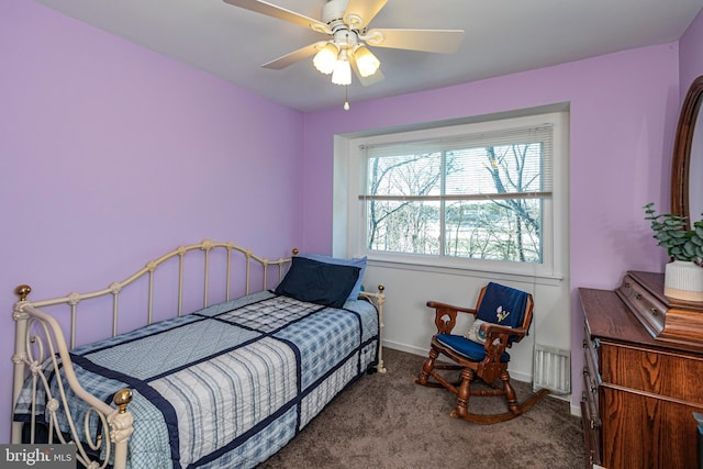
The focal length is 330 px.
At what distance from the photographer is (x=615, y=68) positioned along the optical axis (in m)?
2.09

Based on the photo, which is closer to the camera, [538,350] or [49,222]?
[49,222]

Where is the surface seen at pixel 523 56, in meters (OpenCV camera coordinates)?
(1.11, -1.15, 2.14)

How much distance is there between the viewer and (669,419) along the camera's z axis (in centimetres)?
124

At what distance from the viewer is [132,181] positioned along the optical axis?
205 centimetres

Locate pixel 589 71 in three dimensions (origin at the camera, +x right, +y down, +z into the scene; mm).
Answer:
(1559, -1065, 2172)

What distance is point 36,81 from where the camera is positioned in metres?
1.66

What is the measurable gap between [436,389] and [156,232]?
2.26 m

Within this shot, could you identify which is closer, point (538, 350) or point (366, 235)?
point (538, 350)

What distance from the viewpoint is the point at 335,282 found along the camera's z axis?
268 cm

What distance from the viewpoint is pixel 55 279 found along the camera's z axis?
5.72 feet

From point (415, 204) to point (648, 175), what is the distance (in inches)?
66.2

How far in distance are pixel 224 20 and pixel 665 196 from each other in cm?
271

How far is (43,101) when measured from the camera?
1688 mm

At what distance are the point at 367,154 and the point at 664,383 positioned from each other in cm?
278

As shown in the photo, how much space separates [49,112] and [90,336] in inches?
48.3

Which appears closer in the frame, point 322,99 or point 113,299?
point 113,299

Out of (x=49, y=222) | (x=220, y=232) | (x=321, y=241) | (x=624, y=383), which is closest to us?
(x=624, y=383)

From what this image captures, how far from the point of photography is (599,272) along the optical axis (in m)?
2.16

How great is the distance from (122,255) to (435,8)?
223 centimetres

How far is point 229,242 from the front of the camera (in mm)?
2689

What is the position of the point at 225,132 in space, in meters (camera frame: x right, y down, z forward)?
(-1.00, -0.81, 2.63)

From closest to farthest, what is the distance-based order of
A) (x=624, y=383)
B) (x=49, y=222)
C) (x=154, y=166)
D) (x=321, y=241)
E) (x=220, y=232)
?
(x=624, y=383), (x=49, y=222), (x=154, y=166), (x=220, y=232), (x=321, y=241)
